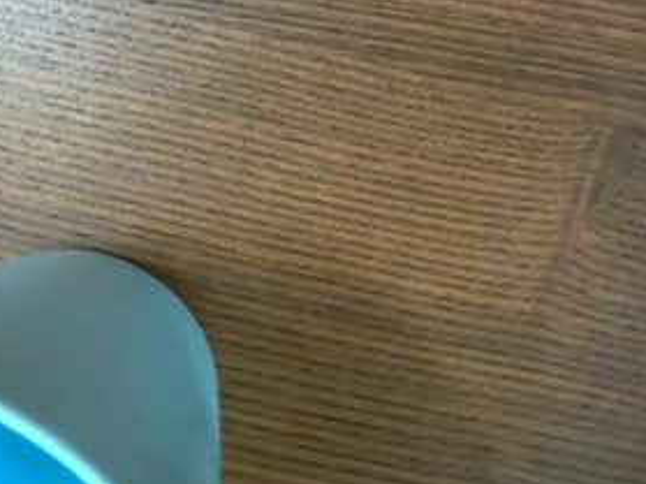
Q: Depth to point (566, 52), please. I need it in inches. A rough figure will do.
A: It's roughly 6 in from the lens.
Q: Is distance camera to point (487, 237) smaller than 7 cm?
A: no
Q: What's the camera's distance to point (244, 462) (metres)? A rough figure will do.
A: 0.16 m.
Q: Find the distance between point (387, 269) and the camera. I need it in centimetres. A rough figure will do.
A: I'd estimate 15 cm.
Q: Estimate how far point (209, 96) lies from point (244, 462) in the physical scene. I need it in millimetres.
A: Around 78 mm, point to point.
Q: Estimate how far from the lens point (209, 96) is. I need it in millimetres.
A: Its depth is about 145 mm.
